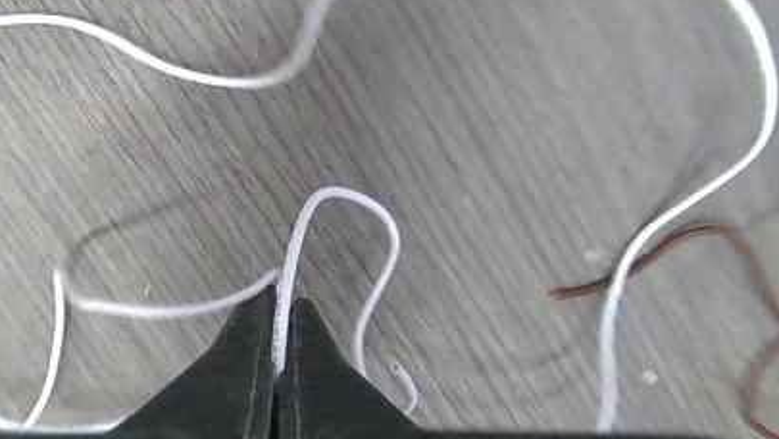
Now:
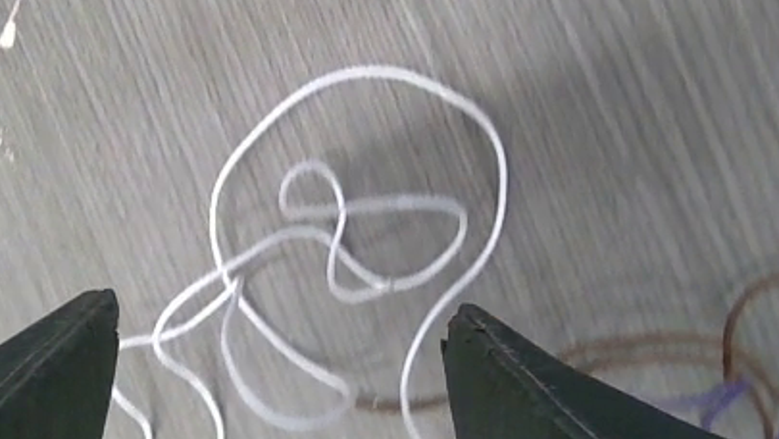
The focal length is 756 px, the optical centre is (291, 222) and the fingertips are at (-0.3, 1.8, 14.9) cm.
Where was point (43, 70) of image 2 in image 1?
out of view
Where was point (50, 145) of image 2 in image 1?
[46, 0]
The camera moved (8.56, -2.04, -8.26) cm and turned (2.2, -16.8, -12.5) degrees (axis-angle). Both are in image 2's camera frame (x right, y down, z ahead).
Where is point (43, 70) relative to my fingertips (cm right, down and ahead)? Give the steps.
Same point in image 1: out of view, so can't triangulate
Depth ≈ 24.4 cm
Right of the camera = (x − centre x) × depth / focal length = (43 − 291) × 24.4 / 756 = -8.0 cm
Down from the camera = (y − centre y) × depth / focal length = (70 − 222) × 24.4 / 756 = -4.9 cm
From the fingertips = (right, down, depth) − fingertips = (-8.0, -4.9, 24.4) − (-0.3, 1.8, 14.9) = (-7.7, -6.7, 9.5) cm
Between the fingers? no
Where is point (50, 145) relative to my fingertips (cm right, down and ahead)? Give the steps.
Same point in image 1: (46, 0)
Lens distortion: small
With the camera's turn undone = (46, 0) rotated by (-2.2, 16.8, 12.5) degrees = (323, 18)
Parallax in x = 323 − 50 = 273 px
Pixels from centre = 323 − 291 = 32 px
Depth = (focal length × move right − pixels from centre × move ahead) / parallax = (756 × 8.56 − 32 × (-8.26)) / 273 = (6471.36 − (-264.32)) / 273 = 6735.68 / 273 = 24.7 cm
Right of the camera = (x − centre x) × depth / focal length = (50 − 291) × 24.7 / 756 = -7.9 cm
Down from the camera = (y − centre y) × depth / focal length = (145 − 222) × 24.7 / 756 = -2.5 cm
From the fingertips = (right, down, depth) − fingertips = (-7.9, -2.5, 24.7) − (-0.3, 1.8, 14.9) = (-7.6, -4.3, 9.8) cm
Between the fingers? no
